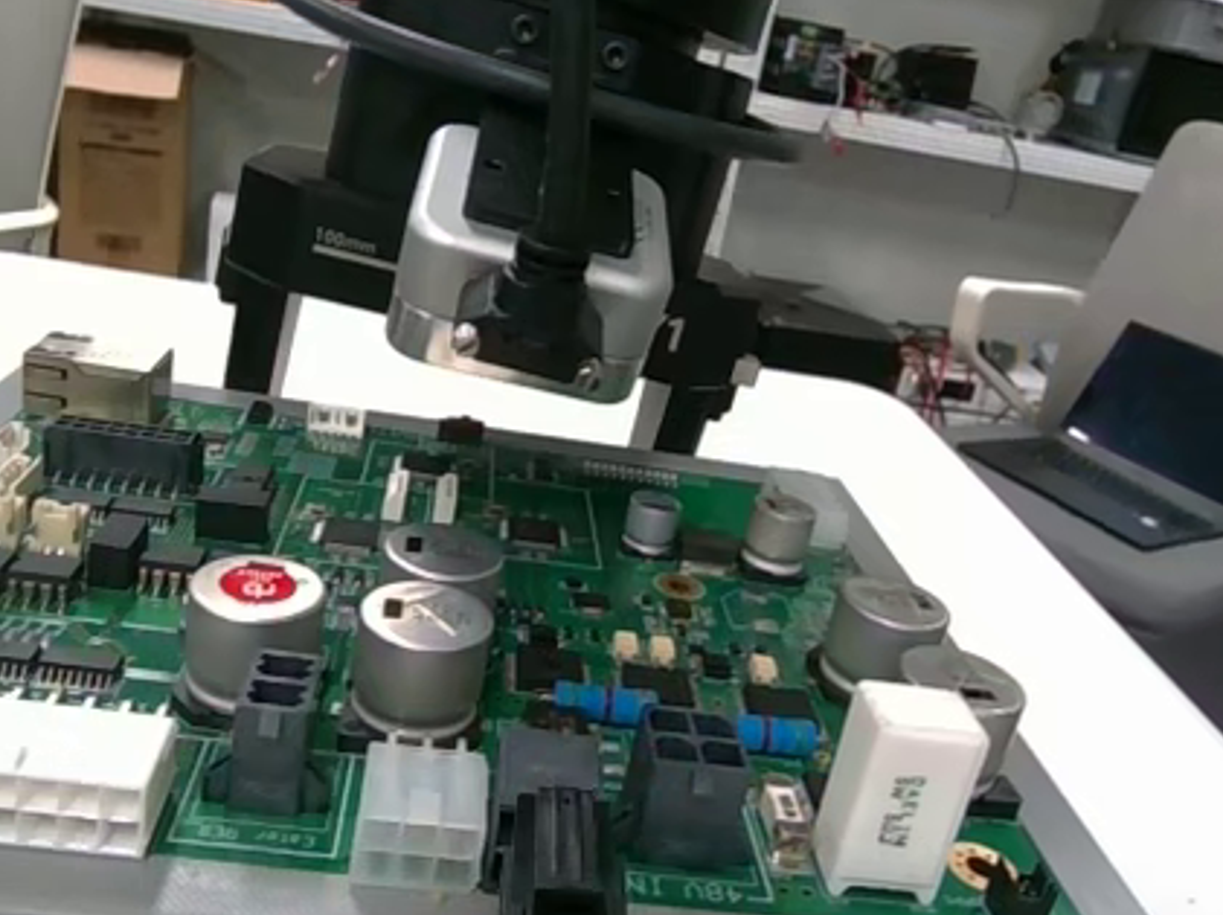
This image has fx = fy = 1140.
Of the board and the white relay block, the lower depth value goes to the white relay block.
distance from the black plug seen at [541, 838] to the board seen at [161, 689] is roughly 7 centimeters
